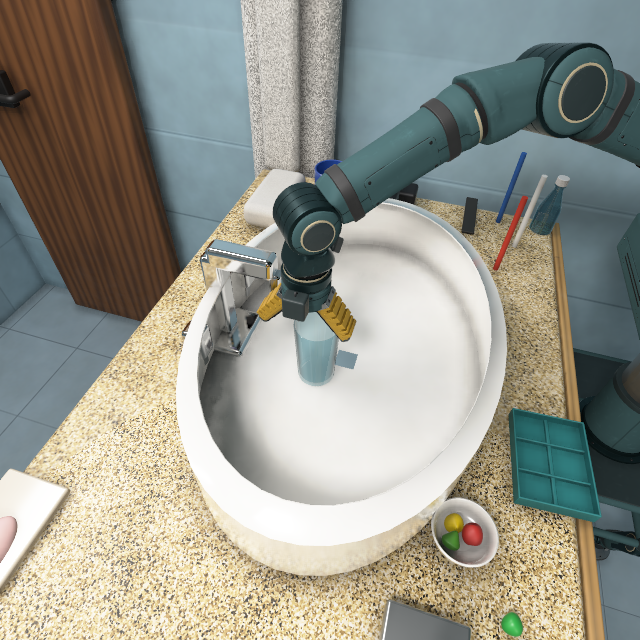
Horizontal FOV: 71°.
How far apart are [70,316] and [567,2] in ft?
6.944

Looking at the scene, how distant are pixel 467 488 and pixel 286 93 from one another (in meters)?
0.947

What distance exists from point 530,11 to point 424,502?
1.002 metres

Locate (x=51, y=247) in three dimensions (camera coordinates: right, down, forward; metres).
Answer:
(-1.114, -0.301, 1.856)

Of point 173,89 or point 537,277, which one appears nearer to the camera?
point 537,277

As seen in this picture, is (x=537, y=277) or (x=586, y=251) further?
(x=586, y=251)

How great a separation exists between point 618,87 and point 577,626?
64.4 centimetres

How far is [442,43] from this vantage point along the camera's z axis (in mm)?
1017

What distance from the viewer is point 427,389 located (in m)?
0.754

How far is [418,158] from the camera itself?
513 mm

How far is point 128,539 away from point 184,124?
1.181 m

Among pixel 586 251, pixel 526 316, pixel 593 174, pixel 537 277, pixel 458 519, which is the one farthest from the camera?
pixel 586 251

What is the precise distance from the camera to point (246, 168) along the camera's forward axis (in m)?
1.404

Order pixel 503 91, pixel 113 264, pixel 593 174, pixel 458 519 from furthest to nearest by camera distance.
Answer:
pixel 113 264
pixel 593 174
pixel 458 519
pixel 503 91

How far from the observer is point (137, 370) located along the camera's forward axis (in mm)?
777

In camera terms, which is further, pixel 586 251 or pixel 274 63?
pixel 586 251

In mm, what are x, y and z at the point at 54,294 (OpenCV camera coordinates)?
(-1283, -123, 2163)

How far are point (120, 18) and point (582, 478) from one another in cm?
148.3

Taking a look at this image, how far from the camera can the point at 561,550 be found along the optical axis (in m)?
0.599

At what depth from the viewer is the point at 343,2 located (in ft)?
3.339

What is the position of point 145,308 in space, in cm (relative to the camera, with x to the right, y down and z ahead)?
(-76.7, -5.1, 196.7)

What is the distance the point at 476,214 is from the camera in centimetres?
113.8

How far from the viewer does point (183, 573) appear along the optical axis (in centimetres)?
56.6
